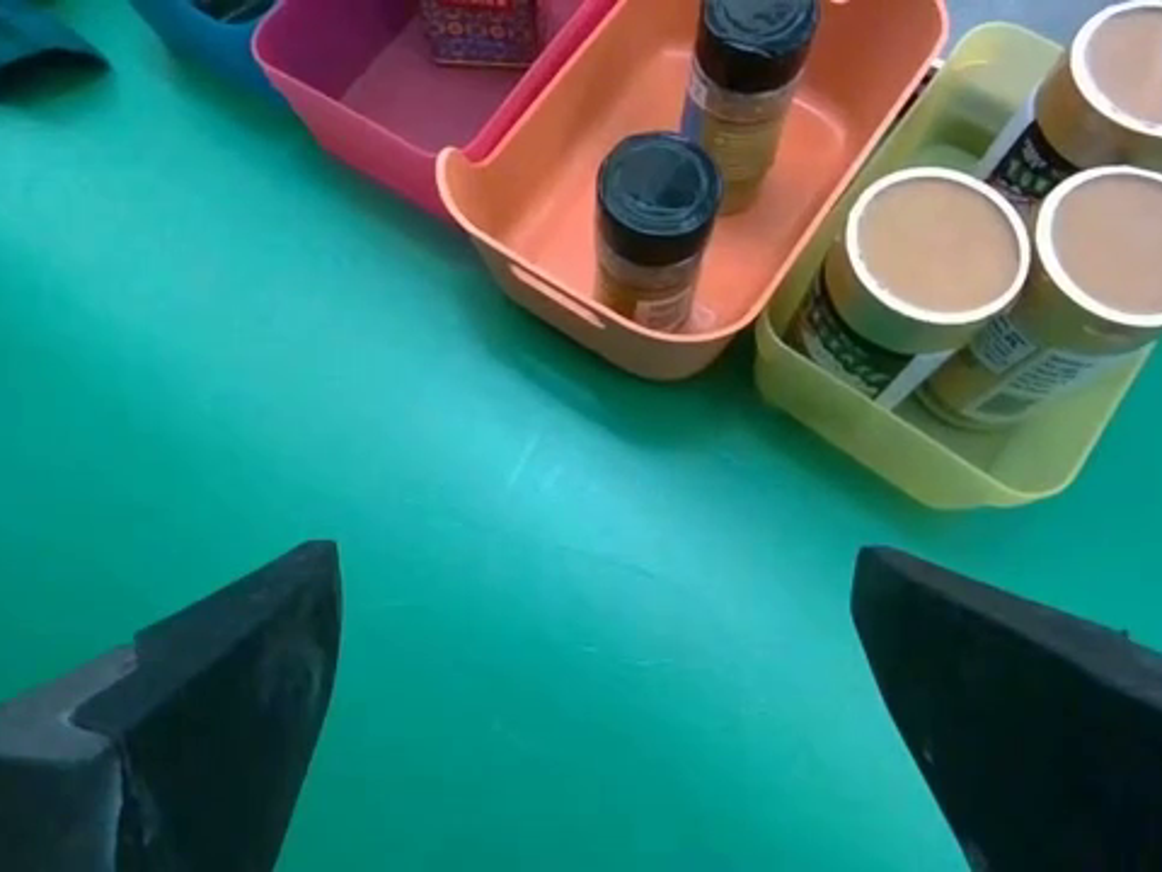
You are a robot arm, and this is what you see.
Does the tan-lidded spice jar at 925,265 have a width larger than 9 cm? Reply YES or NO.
NO

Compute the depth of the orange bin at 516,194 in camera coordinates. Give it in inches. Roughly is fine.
15 in

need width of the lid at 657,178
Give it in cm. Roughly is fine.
4 cm

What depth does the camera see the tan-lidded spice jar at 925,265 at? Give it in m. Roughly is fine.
0.25 m

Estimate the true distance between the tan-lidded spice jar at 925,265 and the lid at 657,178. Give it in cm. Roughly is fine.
9 cm

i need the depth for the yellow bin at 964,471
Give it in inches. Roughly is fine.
11 in

